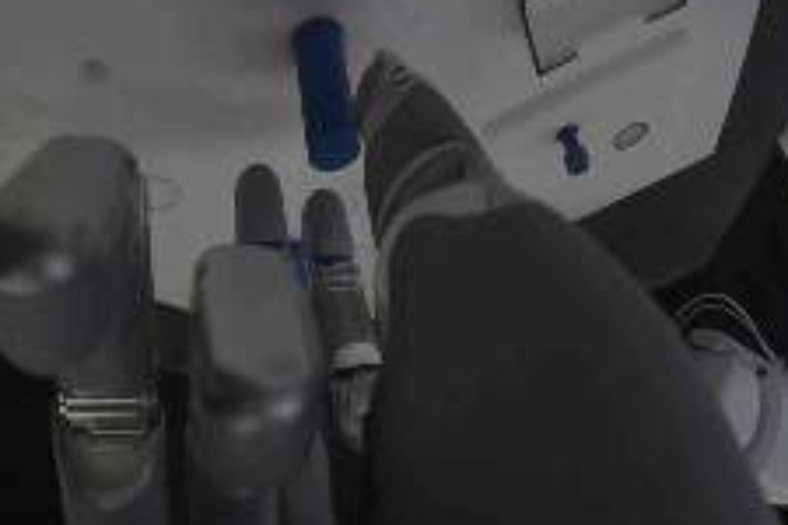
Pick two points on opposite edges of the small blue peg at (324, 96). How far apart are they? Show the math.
Physical size: about 4.1 cm
Edges: (315, 19), (334, 169)
Size in pixels = sqrt((334 - 315)^2 + (169 - 19)^2) = 151 px
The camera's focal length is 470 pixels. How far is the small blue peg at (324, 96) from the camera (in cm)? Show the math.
Distance = focal length * physical size / size in pixels = 470 * 4.1 / 151 = 12.8 cm
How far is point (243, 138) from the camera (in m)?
0.18
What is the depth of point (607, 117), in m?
0.24
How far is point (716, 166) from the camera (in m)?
0.36
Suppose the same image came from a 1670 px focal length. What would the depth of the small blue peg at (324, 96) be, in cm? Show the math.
Distance = focal length * physical size / size in pixels = 1670 * 4.1 / 151 = 45.3 cm
